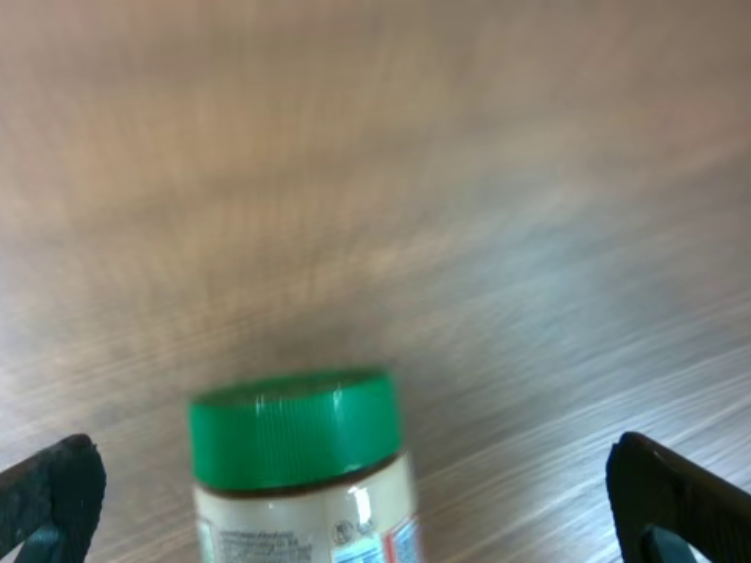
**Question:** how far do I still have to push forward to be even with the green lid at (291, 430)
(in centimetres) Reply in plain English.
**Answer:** The gripper's remaining advance to be level with the green lid at (291, 430) is 3.2 centimetres.

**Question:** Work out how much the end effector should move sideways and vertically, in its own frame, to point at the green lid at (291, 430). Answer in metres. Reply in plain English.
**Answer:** In the gripper's own frame, pointing the fingers straight at the green lid at (291, 430) calls for a shift of 0.017 metres left and 0.021 metres down.

